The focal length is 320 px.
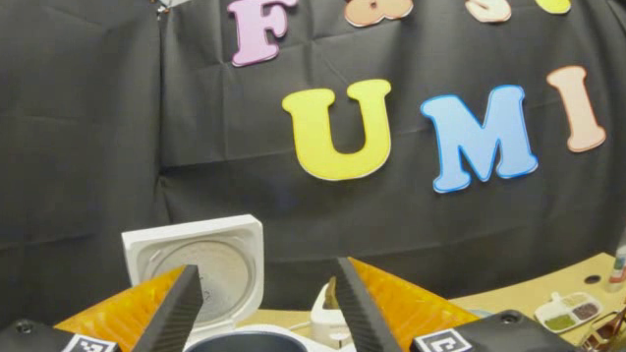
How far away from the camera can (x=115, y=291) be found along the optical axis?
0.828 meters

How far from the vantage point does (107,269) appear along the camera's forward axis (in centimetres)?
81.8

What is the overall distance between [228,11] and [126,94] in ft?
1.828

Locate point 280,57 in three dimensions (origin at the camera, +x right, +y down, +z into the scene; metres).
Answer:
(-0.104, -0.462, 1.008)

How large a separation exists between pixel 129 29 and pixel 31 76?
1.751 ft

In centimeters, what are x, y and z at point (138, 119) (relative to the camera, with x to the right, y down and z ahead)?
(-64.6, -22.3, 101.6)

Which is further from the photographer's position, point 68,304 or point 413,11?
point 413,11

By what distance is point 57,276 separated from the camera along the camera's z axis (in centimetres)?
63.7

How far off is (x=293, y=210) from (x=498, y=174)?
661 mm

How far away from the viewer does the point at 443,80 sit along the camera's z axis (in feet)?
2.953

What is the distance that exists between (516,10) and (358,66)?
684 millimetres

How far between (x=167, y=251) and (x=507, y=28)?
1223 millimetres

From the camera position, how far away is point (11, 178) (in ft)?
1.750

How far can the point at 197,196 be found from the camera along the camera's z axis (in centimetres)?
104.4

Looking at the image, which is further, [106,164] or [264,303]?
[264,303]

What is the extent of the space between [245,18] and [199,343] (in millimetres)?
1187

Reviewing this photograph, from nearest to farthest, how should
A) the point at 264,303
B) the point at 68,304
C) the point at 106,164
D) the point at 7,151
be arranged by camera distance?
1. the point at 7,151
2. the point at 68,304
3. the point at 106,164
4. the point at 264,303

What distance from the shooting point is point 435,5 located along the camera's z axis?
0.894m

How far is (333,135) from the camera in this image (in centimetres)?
97.1

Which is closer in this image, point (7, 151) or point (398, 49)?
point (7, 151)

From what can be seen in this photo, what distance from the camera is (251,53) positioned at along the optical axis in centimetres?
103.0

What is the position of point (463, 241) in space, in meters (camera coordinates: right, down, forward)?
(0.470, 0.243, 0.886)

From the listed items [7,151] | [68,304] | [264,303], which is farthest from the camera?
[264,303]
